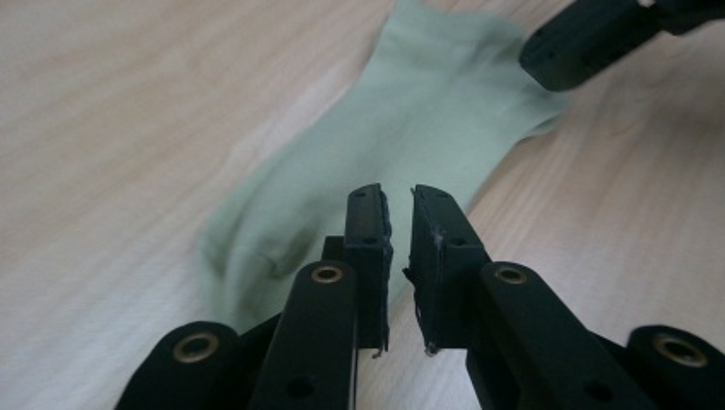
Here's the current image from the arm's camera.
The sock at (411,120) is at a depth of 0.169 m.
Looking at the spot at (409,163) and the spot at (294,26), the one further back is the spot at (294,26).
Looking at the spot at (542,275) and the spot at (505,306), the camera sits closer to the spot at (505,306).
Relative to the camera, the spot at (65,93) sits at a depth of 0.161 m.
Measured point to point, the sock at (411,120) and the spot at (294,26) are 0.083 m apart.
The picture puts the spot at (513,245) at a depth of 0.155 m.
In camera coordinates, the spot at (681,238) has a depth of 0.166 m.
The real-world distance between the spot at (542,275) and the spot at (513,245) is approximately 0.016 m.
